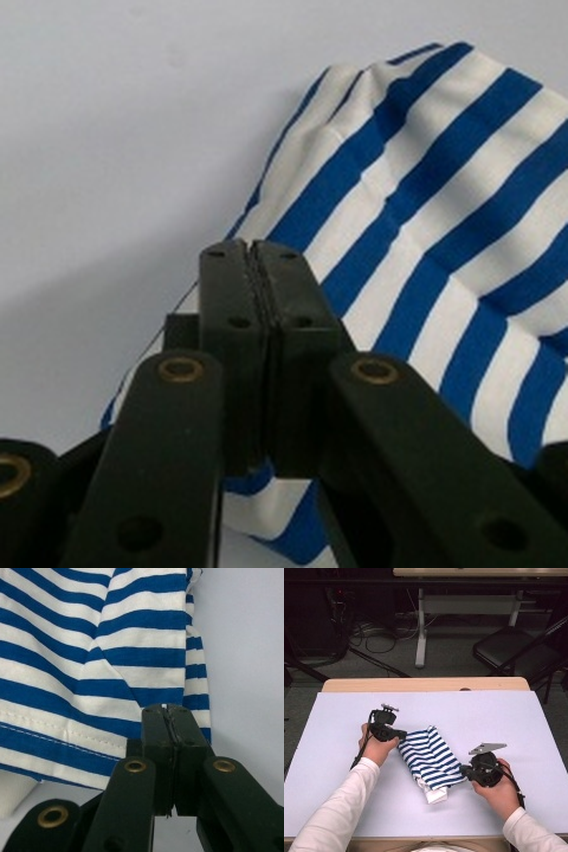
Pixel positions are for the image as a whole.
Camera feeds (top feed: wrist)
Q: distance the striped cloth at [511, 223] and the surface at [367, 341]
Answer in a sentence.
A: It comes to 0.057 m.
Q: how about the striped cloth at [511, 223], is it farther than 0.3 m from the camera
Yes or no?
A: No.
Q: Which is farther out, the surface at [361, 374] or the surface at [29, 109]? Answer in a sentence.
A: The surface at [29, 109] is further away.
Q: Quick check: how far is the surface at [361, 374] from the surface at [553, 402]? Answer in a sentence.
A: It comes to 0.116 m.
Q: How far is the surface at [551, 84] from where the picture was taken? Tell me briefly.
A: Looks like 0.219 m.
